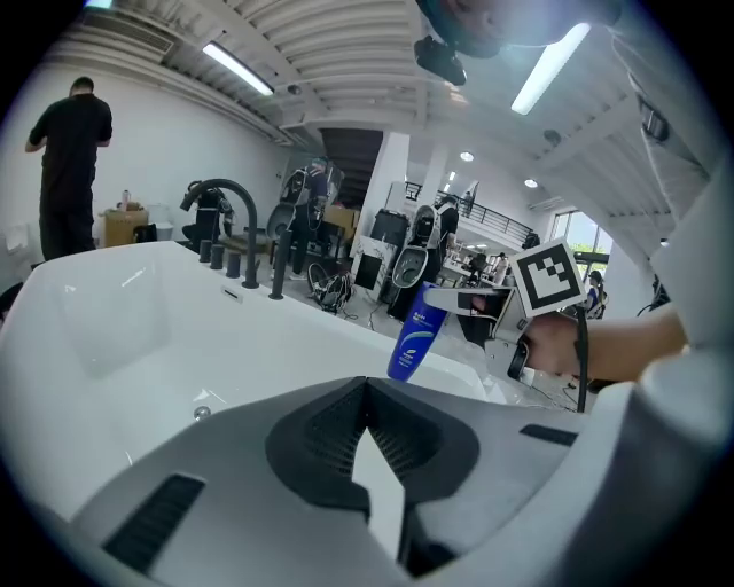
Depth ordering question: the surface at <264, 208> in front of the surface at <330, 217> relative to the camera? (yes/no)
no
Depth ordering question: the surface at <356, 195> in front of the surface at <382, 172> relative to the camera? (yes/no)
no
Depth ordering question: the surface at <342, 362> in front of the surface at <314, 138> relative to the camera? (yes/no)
yes
